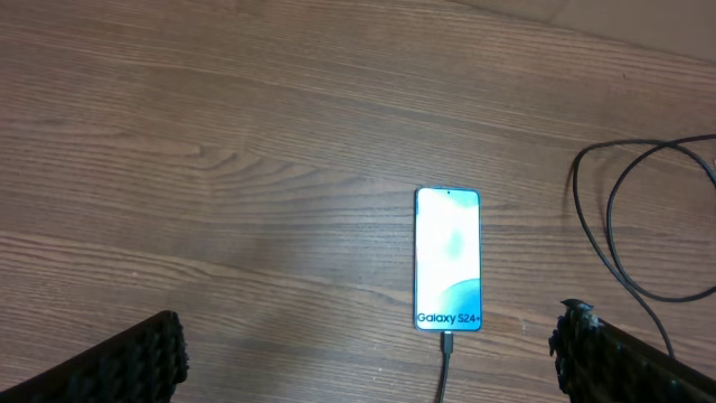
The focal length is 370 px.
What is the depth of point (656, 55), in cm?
49.6
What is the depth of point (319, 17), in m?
0.442
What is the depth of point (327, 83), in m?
0.429
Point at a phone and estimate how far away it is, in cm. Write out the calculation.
Position in the image: (449, 286)
Edges: (448, 188), (448, 330)
Size in the image = 330 - 188 = 142 px
Real size ~ 15.6 cm
Distance = focal length * real size / size in the image = 370 * 15.6 / 142 = 40.6 cm
